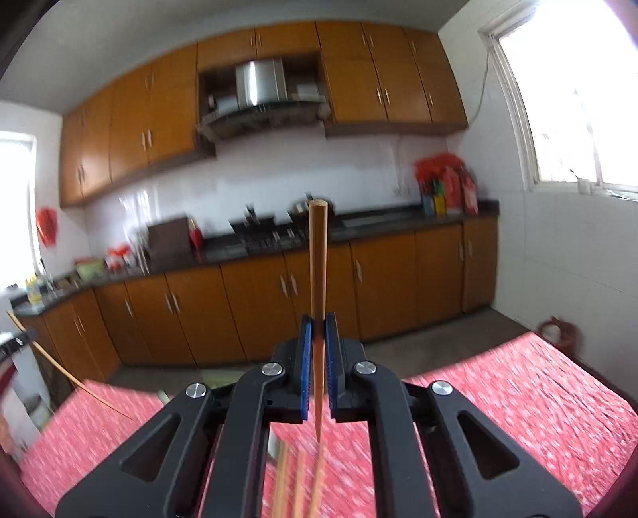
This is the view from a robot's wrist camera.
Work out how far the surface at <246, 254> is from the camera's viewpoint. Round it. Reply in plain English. That's 1.3 m.
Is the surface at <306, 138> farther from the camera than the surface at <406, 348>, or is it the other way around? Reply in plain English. It's the surface at <306, 138>.
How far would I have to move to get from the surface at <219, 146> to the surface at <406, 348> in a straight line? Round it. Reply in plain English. About 2.0 m, straight-line.
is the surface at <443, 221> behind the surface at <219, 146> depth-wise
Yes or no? No
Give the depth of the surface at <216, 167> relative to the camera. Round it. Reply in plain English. 1.7 m from the camera.
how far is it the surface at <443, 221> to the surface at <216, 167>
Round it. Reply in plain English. Somewhere around 1.7 m.
